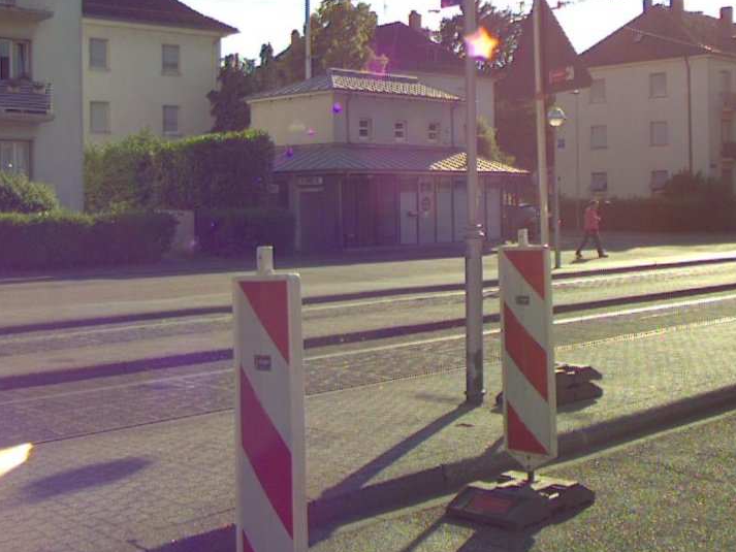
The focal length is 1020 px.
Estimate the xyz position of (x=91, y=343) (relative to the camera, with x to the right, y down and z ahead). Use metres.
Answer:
(-3.28, 0.77, 11.89)

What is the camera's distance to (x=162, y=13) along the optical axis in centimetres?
4827

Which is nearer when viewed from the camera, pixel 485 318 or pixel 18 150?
pixel 485 318

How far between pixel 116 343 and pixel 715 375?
591cm

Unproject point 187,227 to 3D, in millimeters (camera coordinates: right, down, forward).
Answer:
(-5594, -1409, 31171)

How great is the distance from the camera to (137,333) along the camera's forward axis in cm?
1257

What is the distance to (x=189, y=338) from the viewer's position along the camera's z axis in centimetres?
1115

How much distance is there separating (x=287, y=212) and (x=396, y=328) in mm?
18475

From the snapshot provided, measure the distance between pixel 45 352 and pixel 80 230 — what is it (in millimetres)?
15498

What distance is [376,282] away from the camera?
64.6ft

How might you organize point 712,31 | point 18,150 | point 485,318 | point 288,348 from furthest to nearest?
point 712,31 → point 18,150 → point 485,318 → point 288,348

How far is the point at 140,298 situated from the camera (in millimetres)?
16660

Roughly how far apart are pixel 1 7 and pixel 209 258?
893cm

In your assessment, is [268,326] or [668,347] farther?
[268,326]

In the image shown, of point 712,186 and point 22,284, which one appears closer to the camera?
point 22,284

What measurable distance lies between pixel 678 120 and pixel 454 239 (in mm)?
31998

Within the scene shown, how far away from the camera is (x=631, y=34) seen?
6750cm

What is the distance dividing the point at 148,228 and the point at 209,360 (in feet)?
56.0

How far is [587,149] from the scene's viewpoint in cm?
6823

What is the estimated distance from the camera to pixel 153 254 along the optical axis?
89.7 feet

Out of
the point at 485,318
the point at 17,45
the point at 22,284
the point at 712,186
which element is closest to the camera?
the point at 485,318

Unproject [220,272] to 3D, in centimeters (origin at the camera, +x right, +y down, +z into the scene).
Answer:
(-340, -7, 2329)

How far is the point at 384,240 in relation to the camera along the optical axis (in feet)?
116
